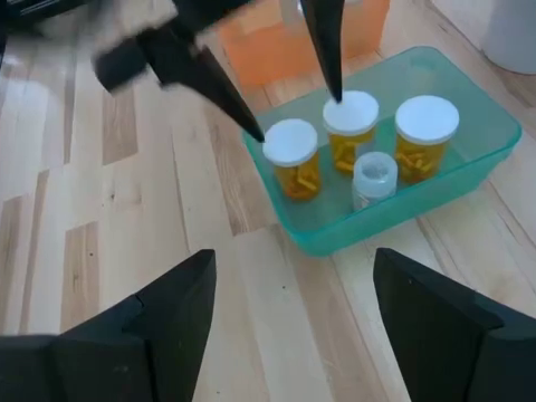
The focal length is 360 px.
[request] Along the gripper's own up/down axis, how far is the orange bin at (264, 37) from the gripper's pointing line?
Options: up by 8.7 centimeters | down by 8.7 centimeters
[reply] up by 8.7 centimeters
[request] From the wrist cam's point of view, where is the round white cap at (351, 115) relative to the gripper's aim, horizontally and vertically?
Options: left by 6.4 centimeters, then up by 2.0 centimeters | left by 6.4 centimeters, then down by 2.0 centimeters | right by 6.4 centimeters, then down by 2.0 centimeters | right by 6.4 centimeters, then up by 2.0 centimeters
[reply] right by 6.4 centimeters, then up by 2.0 centimeters
[request] What's the lateral misalignment of the orange bin relative to the jaws?
[reply] Left by 0.6 centimeters
[request] Would the gripper still be short of the orange bin after advancing 20 centimeters in the direction it points?
Options: No | Yes
[reply] Yes
[request] What is the depth gap between the gripper fingertips and the round white cap at (351, 115), along the approach direction only?
Options: 20.4 centimeters | 40.4 centimeters
[reply] 20.4 centimeters
